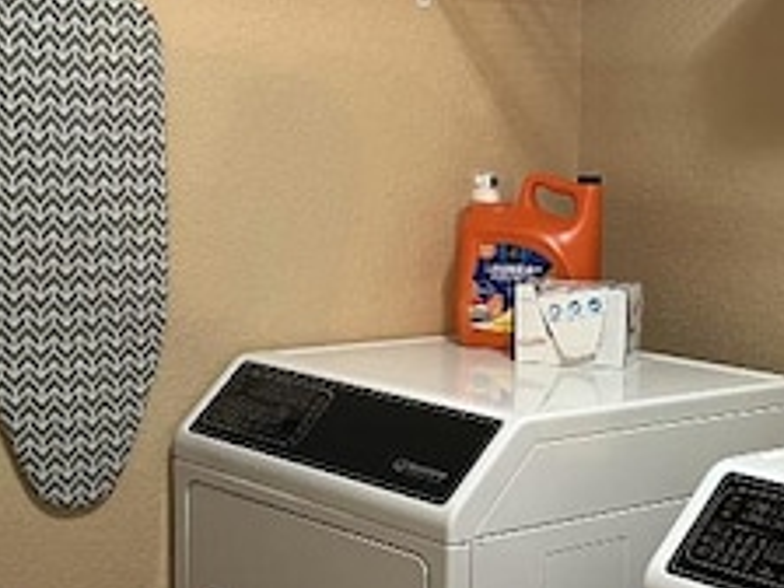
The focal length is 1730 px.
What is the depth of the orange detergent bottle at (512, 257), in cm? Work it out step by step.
Endpoints: (502, 195), (502, 353)
Physical span ≈ 25.6 cm
Span in pixels = 353 - 195 = 158 px
Depth = focal length × physical span / span in pixels = 1730 × 25.6 / 158 = 280.3 cm
